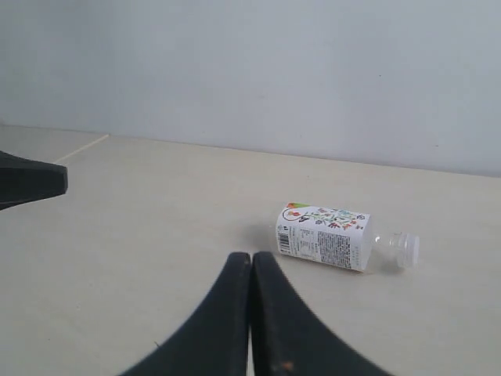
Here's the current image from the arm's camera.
Prompt: Sanity check: how long is the white cap at (408, 254) really, in meters? No need to be exact. Tell me briefly.
Response: The physical length of the white cap at (408, 254) comes to roughly 0.04 m.

Prompt: Could you estimate how far the bottle at (340, 238) is from the camera, in meters? No need to be exact. Tell me briefly.
Response: The distance between the lens and the bottle at (340, 238) is 0.47 m.

Prompt: Determine whether the white cap at (408, 254) is narrower than 0.01 m. Reply YES or NO.
Response: NO

